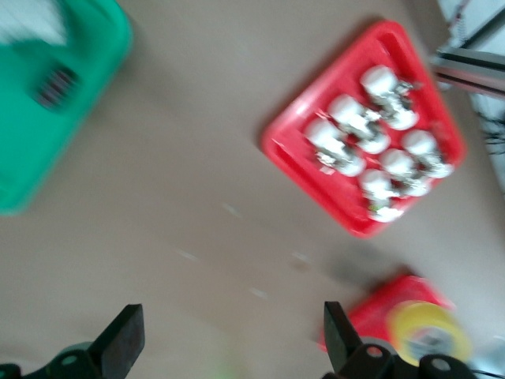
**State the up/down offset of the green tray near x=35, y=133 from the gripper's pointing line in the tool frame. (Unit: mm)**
up by 119 mm

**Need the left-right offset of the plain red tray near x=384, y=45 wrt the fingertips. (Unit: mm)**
right by 199 mm

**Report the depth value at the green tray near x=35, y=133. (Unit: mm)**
405 mm

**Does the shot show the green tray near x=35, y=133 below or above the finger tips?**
above

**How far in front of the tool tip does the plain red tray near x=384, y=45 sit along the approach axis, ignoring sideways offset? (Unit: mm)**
302 mm

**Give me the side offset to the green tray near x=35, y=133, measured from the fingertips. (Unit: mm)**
left by 283 mm

